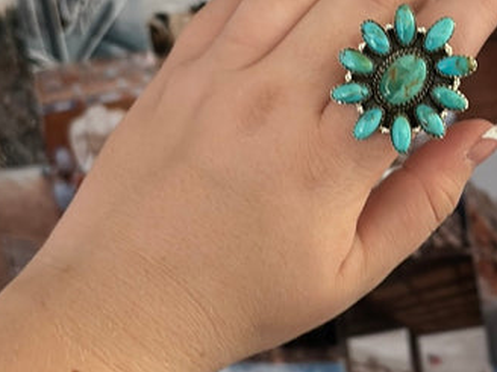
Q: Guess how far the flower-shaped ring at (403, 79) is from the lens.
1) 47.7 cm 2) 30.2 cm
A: 2
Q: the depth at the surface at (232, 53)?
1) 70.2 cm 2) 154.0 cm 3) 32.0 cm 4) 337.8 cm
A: 3
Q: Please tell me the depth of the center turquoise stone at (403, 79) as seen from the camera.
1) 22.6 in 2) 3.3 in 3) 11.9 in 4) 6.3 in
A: 3
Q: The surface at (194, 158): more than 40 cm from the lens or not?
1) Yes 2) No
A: 2
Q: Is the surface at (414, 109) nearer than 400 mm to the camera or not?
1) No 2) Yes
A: 2
